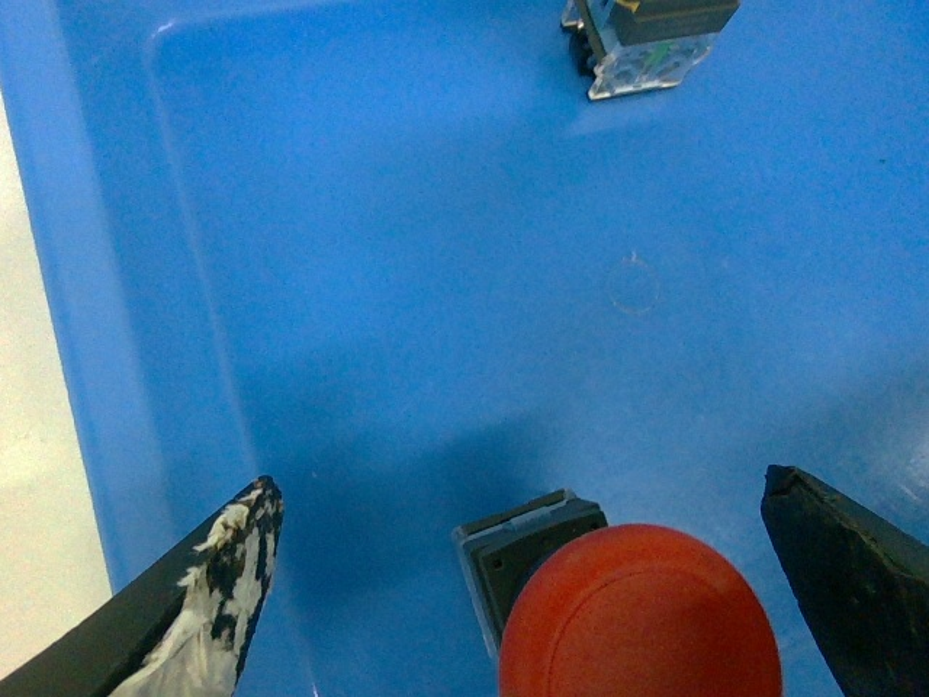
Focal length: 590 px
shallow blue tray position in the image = <365, 291>
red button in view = Yes
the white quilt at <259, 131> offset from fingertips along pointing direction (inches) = Not in frame
